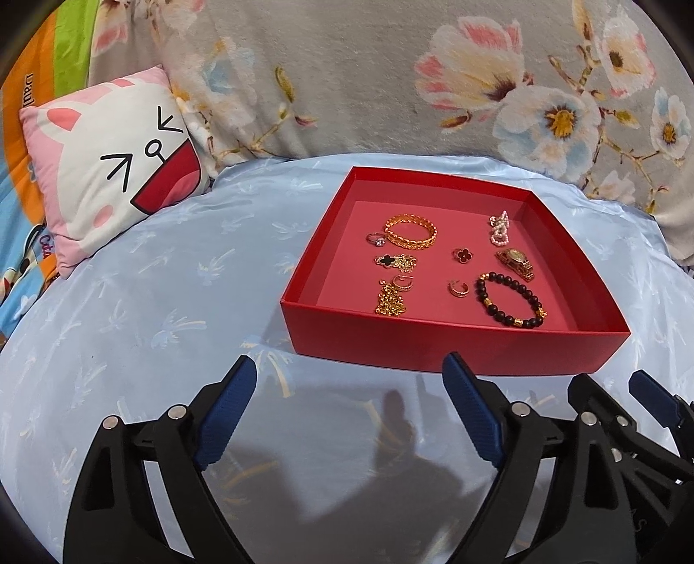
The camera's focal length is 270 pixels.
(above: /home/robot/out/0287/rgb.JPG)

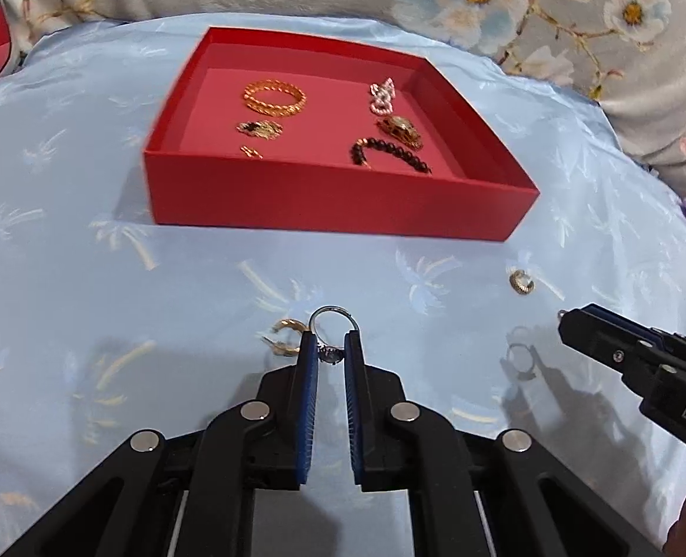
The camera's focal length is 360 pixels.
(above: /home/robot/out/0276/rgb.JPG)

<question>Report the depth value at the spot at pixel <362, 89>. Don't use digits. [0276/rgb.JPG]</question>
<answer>thirty-five centimetres</answer>
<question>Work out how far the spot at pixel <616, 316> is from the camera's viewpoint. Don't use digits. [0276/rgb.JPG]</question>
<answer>fifteen centimetres</answer>
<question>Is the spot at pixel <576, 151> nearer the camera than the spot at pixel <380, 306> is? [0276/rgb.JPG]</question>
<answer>no</answer>
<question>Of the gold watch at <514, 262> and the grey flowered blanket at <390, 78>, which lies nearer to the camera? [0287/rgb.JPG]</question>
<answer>the gold watch</answer>
